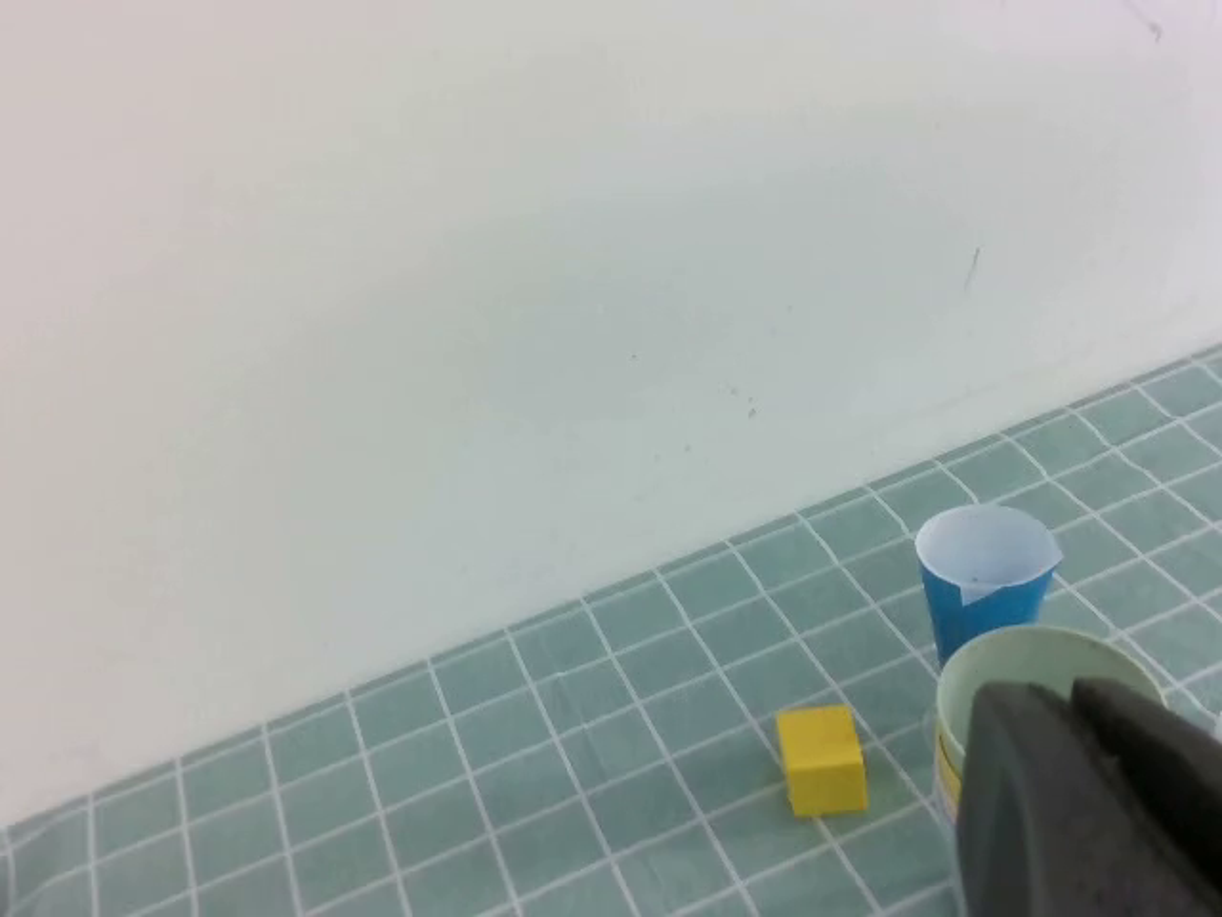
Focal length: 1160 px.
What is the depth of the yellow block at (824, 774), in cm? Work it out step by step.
Physical size ≈ 4.9 cm
Edges: (815, 708), (830, 813)
Size in pixels = √((830 − 815)² + (813 − 708)²) = 106 px
Depth = focal length × physical size ÷ size in pixels = 1160 × 4.9 ÷ 106 = 53.6 cm
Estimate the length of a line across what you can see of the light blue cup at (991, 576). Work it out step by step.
Physical size ≈ 5.7 cm
Edges: (924, 591), (1059, 562)
Size in pixels = √((1059 − 924)² + (591 − 562)²) = 138 px
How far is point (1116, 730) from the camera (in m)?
0.101
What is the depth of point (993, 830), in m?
0.105
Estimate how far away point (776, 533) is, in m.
0.733
